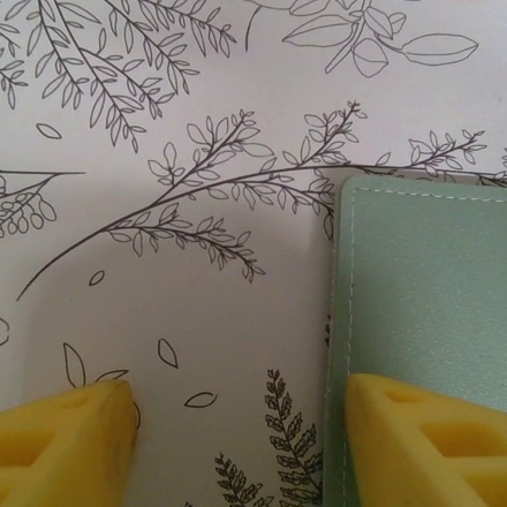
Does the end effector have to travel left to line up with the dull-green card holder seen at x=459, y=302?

No

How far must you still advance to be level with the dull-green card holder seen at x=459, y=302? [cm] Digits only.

1.4

